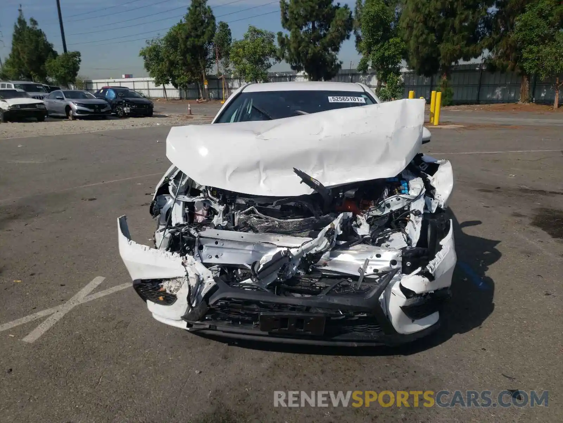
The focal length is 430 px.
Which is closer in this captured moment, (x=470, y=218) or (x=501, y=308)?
(x=501, y=308)

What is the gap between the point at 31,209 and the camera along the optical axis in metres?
6.39

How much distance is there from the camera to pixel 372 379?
2684 millimetres

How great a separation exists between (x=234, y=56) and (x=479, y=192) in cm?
3622

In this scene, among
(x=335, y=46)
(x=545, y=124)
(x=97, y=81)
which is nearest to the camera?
(x=545, y=124)

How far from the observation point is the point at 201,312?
2.60 meters

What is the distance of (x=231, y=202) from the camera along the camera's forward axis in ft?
11.2

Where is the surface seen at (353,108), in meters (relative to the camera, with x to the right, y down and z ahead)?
(0.60, -0.86, 3.59)

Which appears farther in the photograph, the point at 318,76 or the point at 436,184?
the point at 318,76

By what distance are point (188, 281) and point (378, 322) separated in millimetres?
1183

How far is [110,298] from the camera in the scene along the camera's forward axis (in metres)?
3.74

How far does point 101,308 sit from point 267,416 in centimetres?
186

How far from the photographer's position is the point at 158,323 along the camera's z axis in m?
3.34

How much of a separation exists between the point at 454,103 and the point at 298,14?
58.4ft

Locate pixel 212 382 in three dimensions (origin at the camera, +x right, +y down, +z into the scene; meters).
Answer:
(-0.43, 1.06, 2.66)

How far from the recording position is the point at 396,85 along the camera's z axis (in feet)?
93.6

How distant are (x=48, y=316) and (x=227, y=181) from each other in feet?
6.01

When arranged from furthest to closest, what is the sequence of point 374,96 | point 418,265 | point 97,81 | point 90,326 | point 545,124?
1. point 97,81
2. point 545,124
3. point 374,96
4. point 90,326
5. point 418,265

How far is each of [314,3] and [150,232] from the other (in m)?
41.0

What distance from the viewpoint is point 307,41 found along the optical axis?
41125 mm

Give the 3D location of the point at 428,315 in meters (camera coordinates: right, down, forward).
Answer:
(0.95, 0.67, 2.75)

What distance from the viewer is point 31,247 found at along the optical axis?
4.89m

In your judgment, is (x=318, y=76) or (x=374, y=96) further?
(x=318, y=76)
